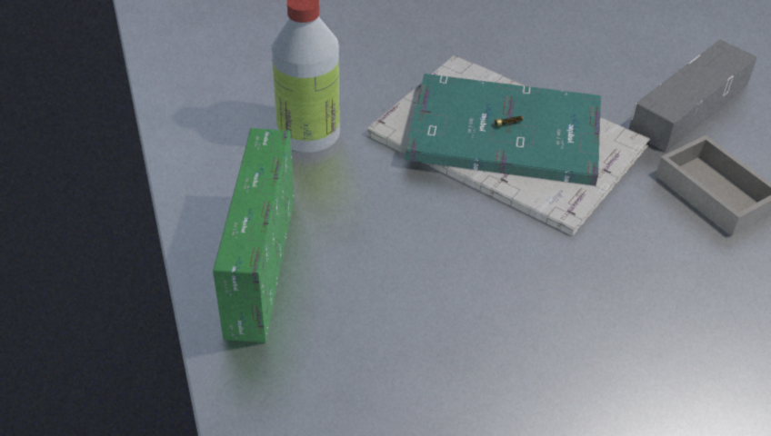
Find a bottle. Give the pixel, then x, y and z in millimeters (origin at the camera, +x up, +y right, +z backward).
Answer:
[306,78], at (133, -75, -930)

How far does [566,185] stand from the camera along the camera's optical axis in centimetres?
95.4

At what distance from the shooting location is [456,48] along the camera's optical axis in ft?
3.712

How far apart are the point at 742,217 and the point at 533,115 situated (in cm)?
23.0

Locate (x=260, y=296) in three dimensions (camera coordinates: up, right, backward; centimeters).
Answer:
(-6.2, -9.9, -77.8)

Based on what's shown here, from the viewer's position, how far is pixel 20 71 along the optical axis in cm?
235.5

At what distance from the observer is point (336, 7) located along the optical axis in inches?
46.73

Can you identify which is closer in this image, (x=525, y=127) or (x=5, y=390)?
(x=525, y=127)

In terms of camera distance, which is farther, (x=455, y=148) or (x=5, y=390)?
(x=5, y=390)

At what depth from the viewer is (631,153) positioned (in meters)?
0.990

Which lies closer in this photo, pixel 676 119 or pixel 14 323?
pixel 676 119

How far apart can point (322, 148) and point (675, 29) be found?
18.60 inches

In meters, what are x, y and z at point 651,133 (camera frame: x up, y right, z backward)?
(0.087, 0.274, -1.008)

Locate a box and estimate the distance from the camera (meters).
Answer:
(255, 236), 0.787 meters

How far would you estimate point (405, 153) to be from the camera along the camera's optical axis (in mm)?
968

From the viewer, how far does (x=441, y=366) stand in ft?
2.647

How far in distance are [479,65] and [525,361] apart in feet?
1.318

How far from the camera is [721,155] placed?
0.975 m

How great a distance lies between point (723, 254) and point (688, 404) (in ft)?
0.592
